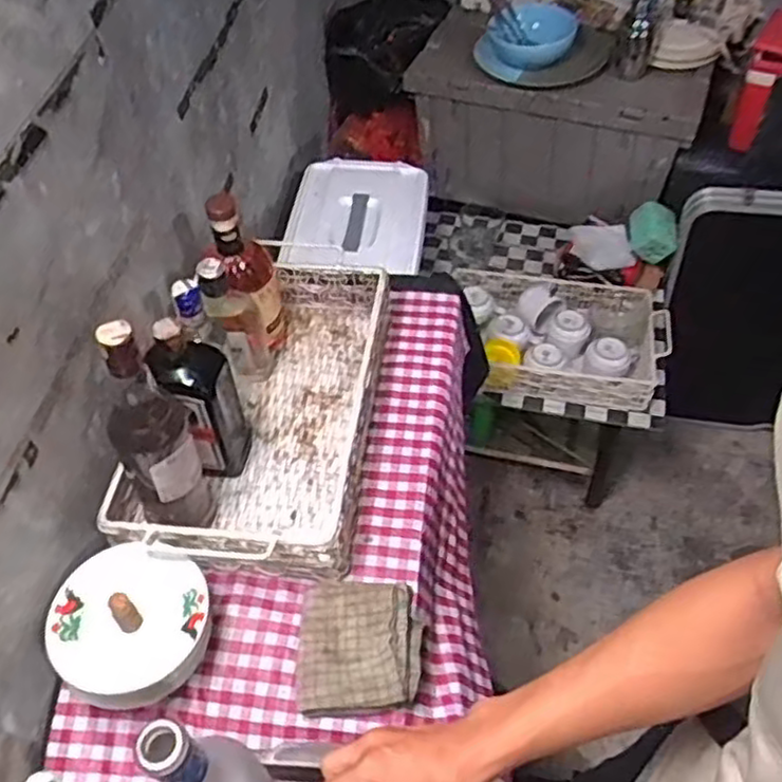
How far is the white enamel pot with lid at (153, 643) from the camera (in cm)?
73.0
